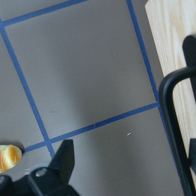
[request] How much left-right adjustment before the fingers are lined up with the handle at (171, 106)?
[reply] Right: 0.028 meters.
